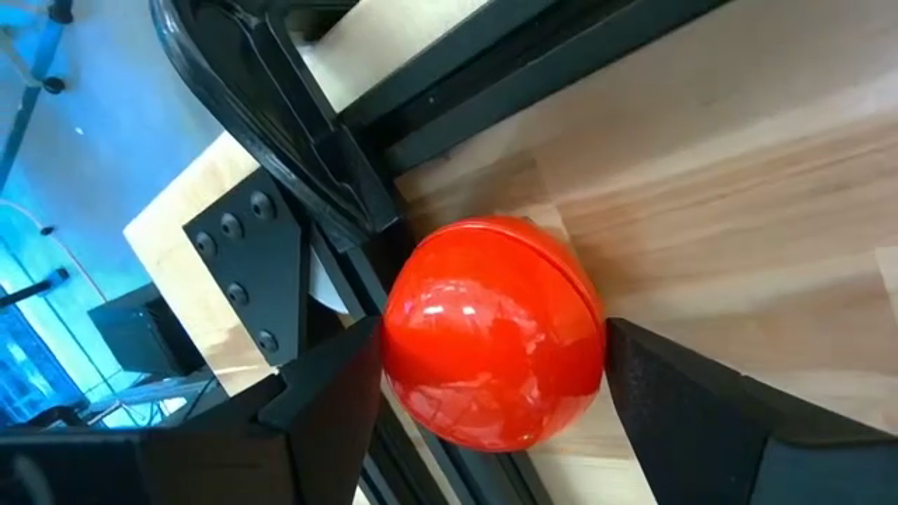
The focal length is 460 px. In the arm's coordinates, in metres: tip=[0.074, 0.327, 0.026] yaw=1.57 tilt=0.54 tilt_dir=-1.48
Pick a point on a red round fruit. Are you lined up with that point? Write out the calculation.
Red round fruit: at (490, 349)
Going straight down, the gripper lands at: (494, 336)
Offset right in the image ≈ 0.005 m
Offset up in the image ≈ 0.006 m, ignoring height (the point only appears below the landing spot because of the viewpoint)
Image right, in the arm's axes = (cos(yaw), sin(yaw)) = (cos(1.57), sin(1.57)) = (0.001, 1.000)
Image up, in the arm's axes = (-sin(yaw), cos(yaw)) = (-1.000, 0.001)
Move = offset right × image right + offset up × image up = 0.005 × (0.001, 1.000) + 0.006 × (-1.000, 0.001) = (-0.006, 0.005) m
Goal = tip + move = (0.074, 0.327) + (-0.006, 0.005) = (0.068, 0.332) m
Distance to move = √((-0.006)² + 0.005²) = 0.008 m
Lined up (within 0.02 m)? 0.008 < 0.02, so yes
